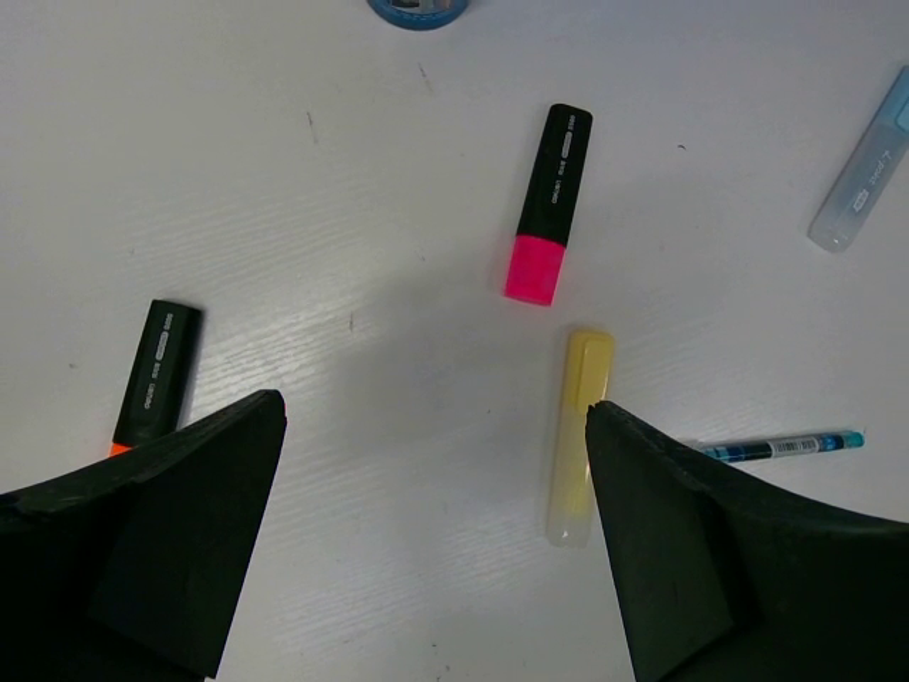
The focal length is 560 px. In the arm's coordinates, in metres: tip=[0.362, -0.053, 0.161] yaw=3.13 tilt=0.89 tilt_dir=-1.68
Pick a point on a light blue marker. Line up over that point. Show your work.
Light blue marker: pixel (872, 164)
Spot straight below the gripper: (412, 378)
Error right in the image ~ 0.258 m
Error up in the image ~ 0.120 m
Image right, in the arm's axes = (cos(yaw), sin(yaw)) = (cos(3.13), sin(3.13)) = (-1.000, 0.012)
Image up, in the arm's axes = (-sin(yaw), cos(yaw)) = (-0.012, -1.000)
Move = error right * image right + error up * image up = 0.258 * (-1.000, 0.012) + 0.120 * (-0.012, -1.000) = (-0.259, -0.117) m
Target = tip + move = (0.362, -0.053) + (-0.259, -0.117) = (0.103, -0.170) m
Distance to move = sqrt((-0.259)**2 + (-0.117)**2) = 0.284 m
Lined up to begin with (within 0.02 m)? 0.284 >= 0.02, so no
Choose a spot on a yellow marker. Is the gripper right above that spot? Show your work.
Yellow marker: pixel (591, 348)
Spot straight below the gripper: (412, 378)
Error right in the image ~ 0.094 m
Error up in the image ~ 0.015 m
Image right, in the arm's axes = (cos(yaw), sin(yaw)) = (cos(3.13), sin(3.13)) = (-1.000, 0.012)
Image up, in the arm's axes = (-sin(yaw), cos(yaw)) = (-0.012, -1.000)
Move = error right * image right + error up * image up = 0.094 * (-1.000, 0.012) + 0.015 * (-0.012, -1.000) = (-0.094, -0.014) m
Target = tip + move = (0.362, -0.053) + (-0.094, -0.014) = (0.268, -0.067) m
Distance to move = sqrt((-0.094)**2 + (-0.014)**2) = 0.095 m
Lined up (within 0.02 m)? 0.095 >= 0.02, so no
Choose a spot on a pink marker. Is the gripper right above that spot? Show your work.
Pink marker: pixel (550, 202)
Spot straight below the gripper: (412, 378)
Error right in the image ~ 0.070 m
Error up in the image ~ 0.091 m
Image right, in the arm's axes = (cos(yaw), sin(yaw)) = (cos(3.13), sin(3.13)) = (-1.000, 0.012)
Image up, in the arm's axes = (-sin(yaw), cos(yaw)) = (-0.012, -1.000)
Move = error right * image right + error up * image up = 0.070 * (-1.000, 0.012) + 0.091 * (-0.012, -1.000) = (-0.071, -0.090) m
Target = tip + move = (0.362, -0.053) + (-0.071, -0.090) = (0.291, -0.143) m
Distance to move = sqrt((-0.071)**2 + (-0.090)**2) = 0.115 m
Lined up (within 0.02 m)? 0.115 >= 0.02, so no
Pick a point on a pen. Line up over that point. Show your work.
Pen: pixel (753, 451)
Spot straight below the gripper: (412, 378)
Error right in the image ~ 0.194 m
Error up in the image ~ -0.043 m
Image right, in the arm's axes = (cos(yaw), sin(yaw)) = (cos(3.13), sin(3.13)) = (-1.000, 0.012)
Image up, in the arm's axes = (-sin(yaw), cos(yaw)) = (-0.012, -1.000)
Move = error right * image right + error up * image up = 0.194 * (-1.000, 0.012) + (-0.043) * (-0.012, -1.000) = (-0.193, 0.045) m
Target = tip + move = (0.362, -0.053) + (-0.193, 0.045) = (0.169, -0.008) m
Distance to move = sqrt((-0.193)**2 + 0.045**2) = 0.198 m
Lined up to begin with (within 0.02 m)? 0.198 >= 0.02, so no
